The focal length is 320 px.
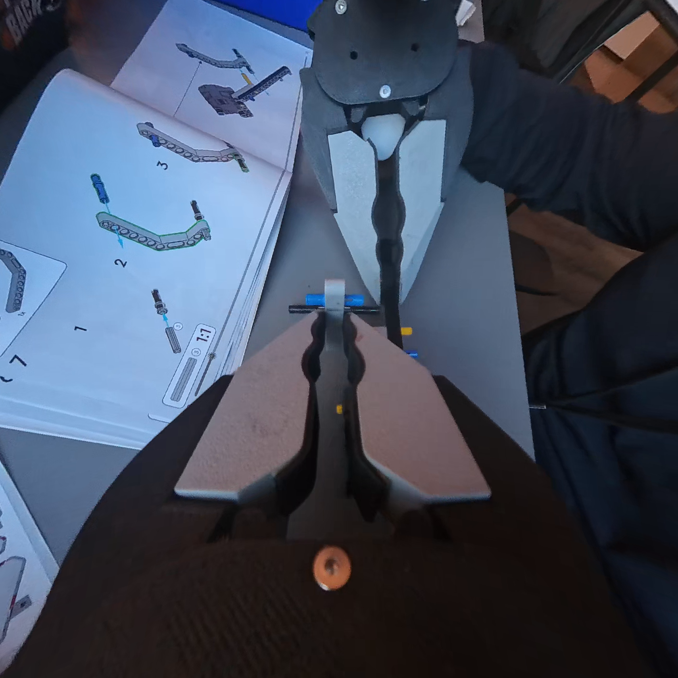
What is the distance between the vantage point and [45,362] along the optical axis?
143 mm

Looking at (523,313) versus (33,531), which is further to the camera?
(523,313)

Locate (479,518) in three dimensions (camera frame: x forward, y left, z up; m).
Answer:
(0.060, -0.027, -0.034)

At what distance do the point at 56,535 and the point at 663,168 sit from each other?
49.9 centimetres

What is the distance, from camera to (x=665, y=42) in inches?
123.23

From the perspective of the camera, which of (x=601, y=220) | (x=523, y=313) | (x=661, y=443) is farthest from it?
(x=523, y=313)

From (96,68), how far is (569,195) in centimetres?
43.9

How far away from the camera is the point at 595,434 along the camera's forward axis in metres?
0.263

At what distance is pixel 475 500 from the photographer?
0.207ft

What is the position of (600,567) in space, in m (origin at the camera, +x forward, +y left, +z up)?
(0.234, -0.194, -0.170)

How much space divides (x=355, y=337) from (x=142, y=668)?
91mm

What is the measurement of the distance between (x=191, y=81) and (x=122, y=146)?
120mm

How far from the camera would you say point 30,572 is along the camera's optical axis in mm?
115

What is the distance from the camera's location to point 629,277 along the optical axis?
11.53 inches

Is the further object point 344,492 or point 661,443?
point 661,443

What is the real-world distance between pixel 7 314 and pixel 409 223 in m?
0.204

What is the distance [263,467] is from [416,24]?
209 millimetres

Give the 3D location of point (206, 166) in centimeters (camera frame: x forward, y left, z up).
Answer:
(18.7, 7.7, 10.0)

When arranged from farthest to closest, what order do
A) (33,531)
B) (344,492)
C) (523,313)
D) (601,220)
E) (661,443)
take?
(523,313)
(601,220)
(661,443)
(344,492)
(33,531)

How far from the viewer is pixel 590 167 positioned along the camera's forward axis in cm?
33.3

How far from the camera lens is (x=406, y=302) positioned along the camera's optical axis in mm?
240

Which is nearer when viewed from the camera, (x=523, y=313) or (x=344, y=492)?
(x=344, y=492)

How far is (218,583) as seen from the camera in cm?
4.7
